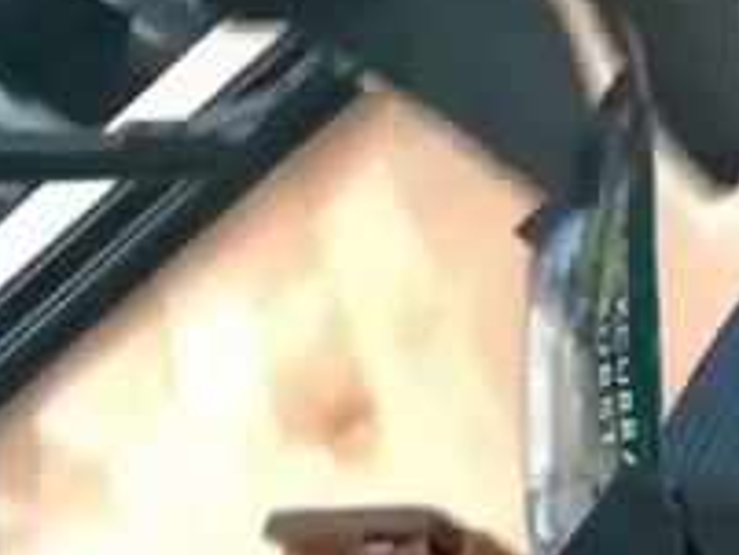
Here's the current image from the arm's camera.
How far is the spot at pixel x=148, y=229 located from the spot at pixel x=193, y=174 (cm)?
4.1

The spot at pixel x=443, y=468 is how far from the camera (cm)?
43.4

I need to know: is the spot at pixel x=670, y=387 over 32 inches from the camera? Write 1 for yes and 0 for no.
0

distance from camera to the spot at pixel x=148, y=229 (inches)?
25.8

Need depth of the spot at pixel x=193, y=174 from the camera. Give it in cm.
64.0

